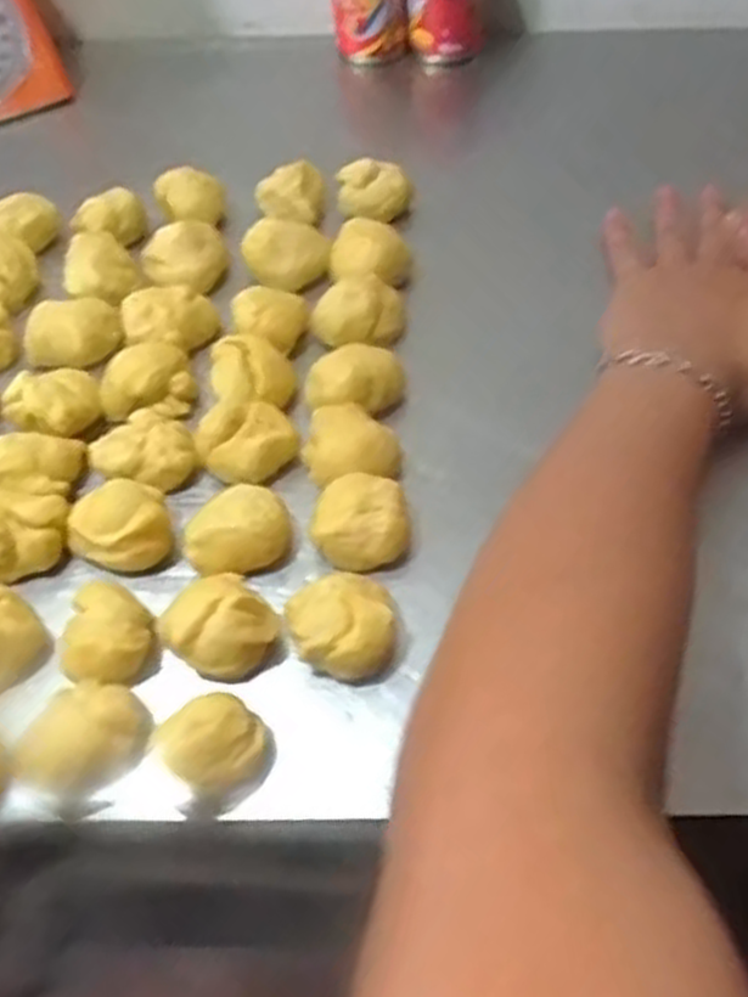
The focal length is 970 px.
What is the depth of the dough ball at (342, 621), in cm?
40.0
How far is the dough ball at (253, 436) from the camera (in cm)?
46.4
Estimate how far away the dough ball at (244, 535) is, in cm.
43.1
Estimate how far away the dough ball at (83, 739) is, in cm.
37.4
